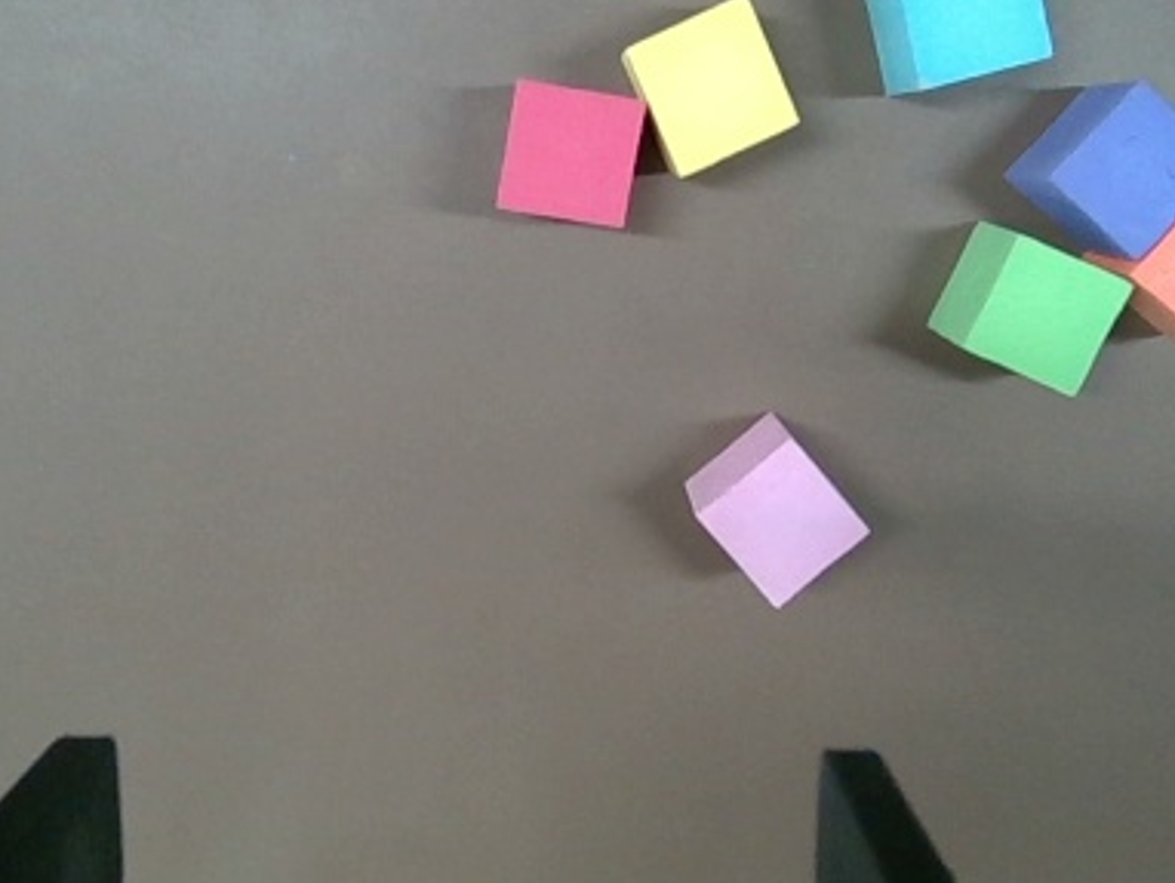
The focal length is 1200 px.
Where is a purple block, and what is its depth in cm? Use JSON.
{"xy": [1121, 164], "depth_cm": 54.2}
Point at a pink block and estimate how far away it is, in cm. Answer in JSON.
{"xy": [764, 499], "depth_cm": 57.6}
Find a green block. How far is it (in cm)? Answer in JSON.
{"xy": [1031, 309], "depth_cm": 55.6}
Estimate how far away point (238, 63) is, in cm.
60.3
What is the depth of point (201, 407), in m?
0.636
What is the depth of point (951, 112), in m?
0.601
